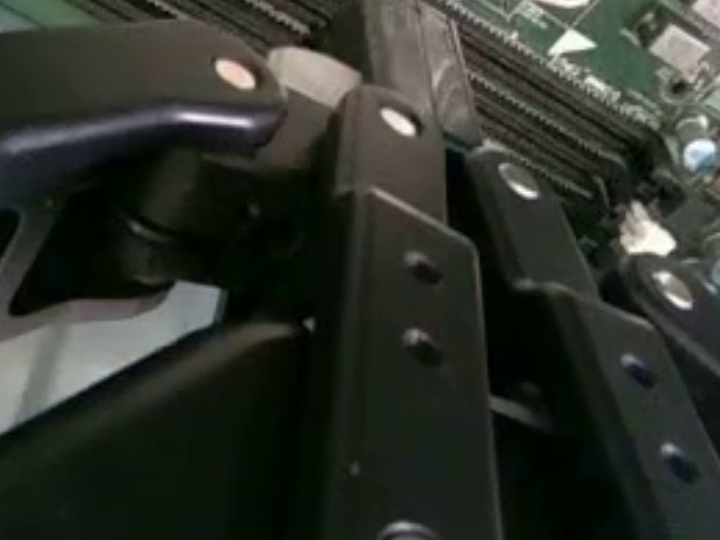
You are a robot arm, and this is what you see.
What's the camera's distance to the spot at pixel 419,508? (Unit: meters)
0.070 m

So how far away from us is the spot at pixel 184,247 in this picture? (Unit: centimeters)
11.0 cm

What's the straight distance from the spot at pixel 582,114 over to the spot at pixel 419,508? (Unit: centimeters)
15.3 cm

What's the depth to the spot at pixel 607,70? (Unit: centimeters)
20.8 cm

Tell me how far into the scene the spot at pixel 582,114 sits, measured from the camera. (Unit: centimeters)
21.1 cm

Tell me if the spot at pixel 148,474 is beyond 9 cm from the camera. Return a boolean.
False

